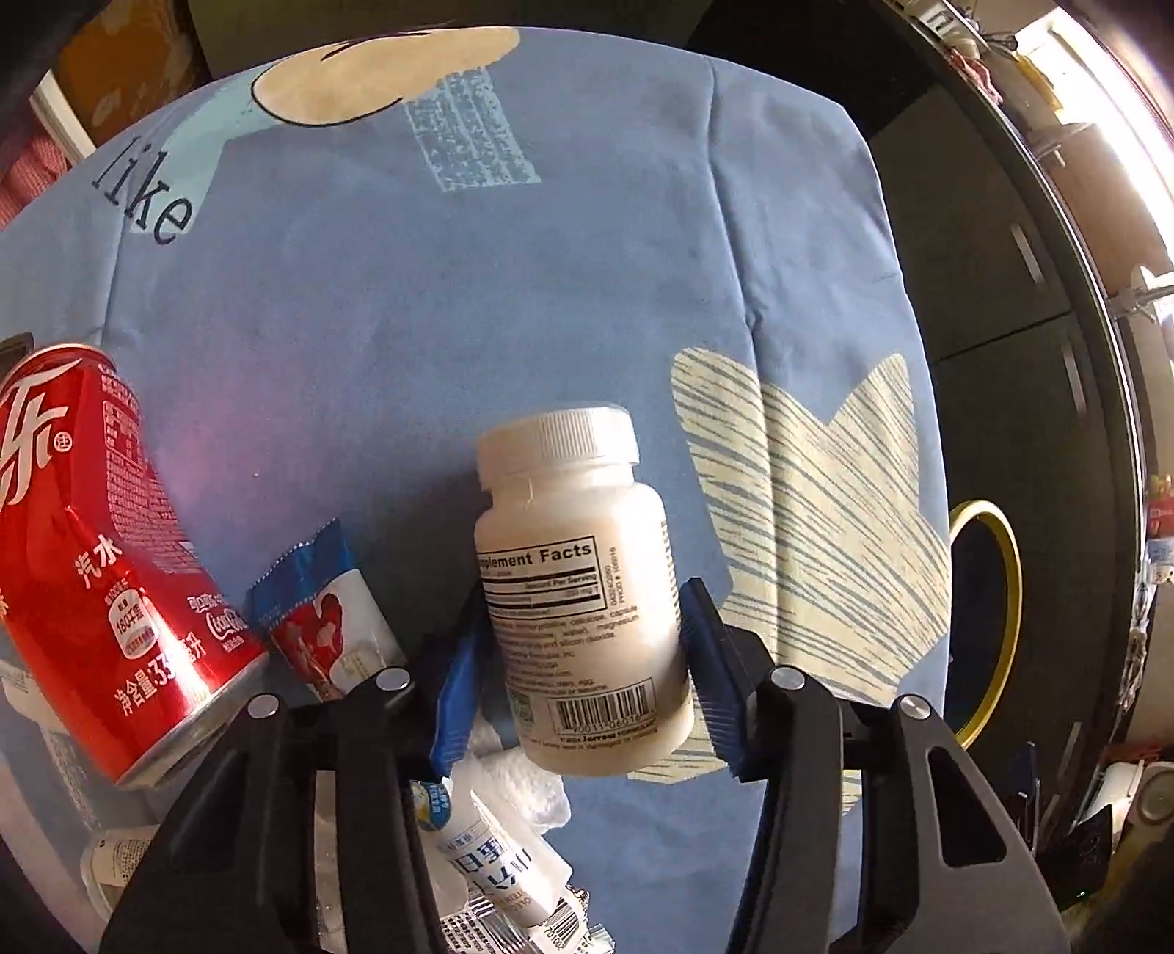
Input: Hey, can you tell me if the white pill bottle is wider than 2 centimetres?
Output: Yes
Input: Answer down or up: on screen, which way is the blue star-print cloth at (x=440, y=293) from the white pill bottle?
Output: Up
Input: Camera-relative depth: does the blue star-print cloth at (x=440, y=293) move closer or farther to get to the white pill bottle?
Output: Closer
